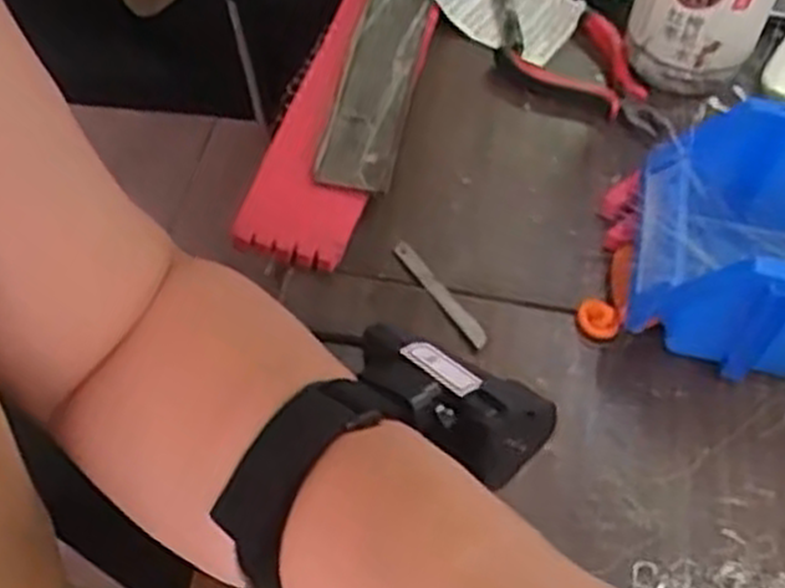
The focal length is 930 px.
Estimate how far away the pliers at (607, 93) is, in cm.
59.8
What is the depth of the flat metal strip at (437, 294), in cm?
48.5
